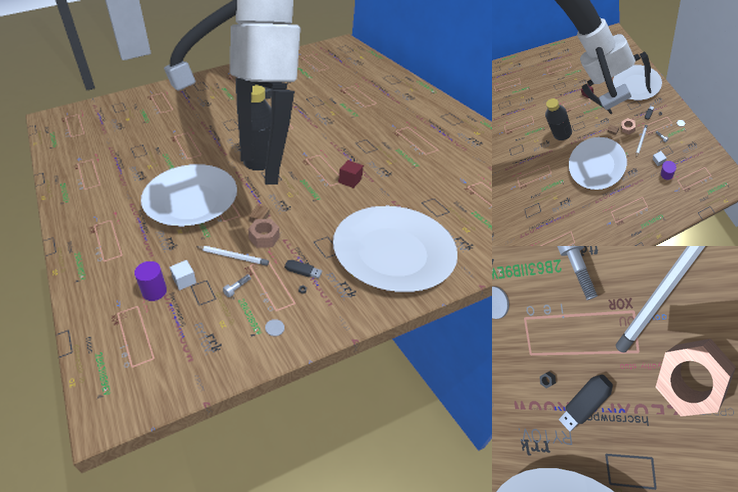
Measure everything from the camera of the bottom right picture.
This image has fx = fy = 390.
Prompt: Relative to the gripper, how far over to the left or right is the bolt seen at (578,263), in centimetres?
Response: 3.4 cm left

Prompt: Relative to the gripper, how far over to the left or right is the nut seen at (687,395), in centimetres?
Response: 3.3 cm right

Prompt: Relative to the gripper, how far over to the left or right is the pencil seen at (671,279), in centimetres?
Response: 2.3 cm right

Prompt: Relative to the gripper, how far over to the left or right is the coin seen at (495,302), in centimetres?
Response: 10.1 cm left

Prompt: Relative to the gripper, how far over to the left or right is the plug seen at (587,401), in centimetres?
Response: 3.2 cm left

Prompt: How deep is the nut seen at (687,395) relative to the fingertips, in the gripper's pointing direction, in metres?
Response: roughly 0.100 m

